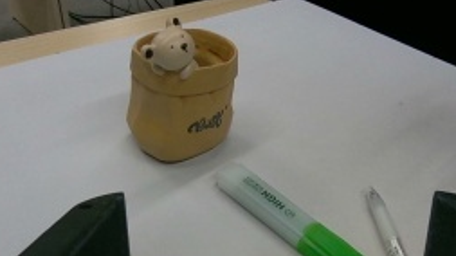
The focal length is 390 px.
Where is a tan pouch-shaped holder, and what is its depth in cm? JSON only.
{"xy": [179, 109], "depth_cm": 27.5}
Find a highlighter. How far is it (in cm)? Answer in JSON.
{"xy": [325, 249], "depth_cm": 24.8}
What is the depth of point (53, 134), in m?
0.315
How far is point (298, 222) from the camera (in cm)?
26.1
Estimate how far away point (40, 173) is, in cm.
28.1
